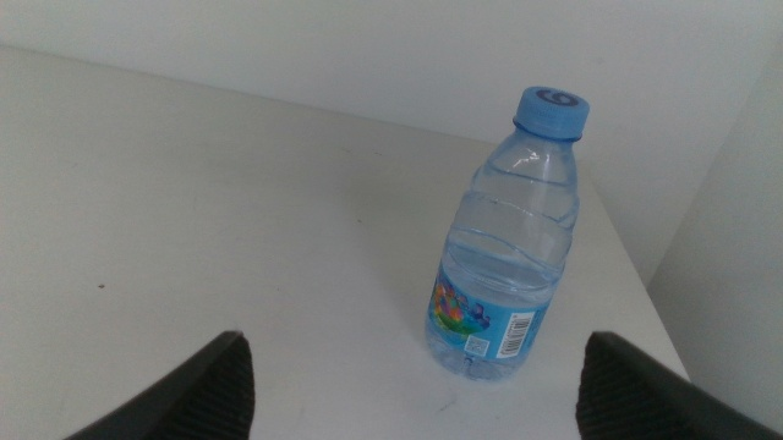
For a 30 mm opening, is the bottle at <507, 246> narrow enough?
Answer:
no
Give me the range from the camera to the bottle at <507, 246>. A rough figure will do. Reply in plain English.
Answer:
The z-distance from the camera to the bottle at <507, 246> is 266 mm.
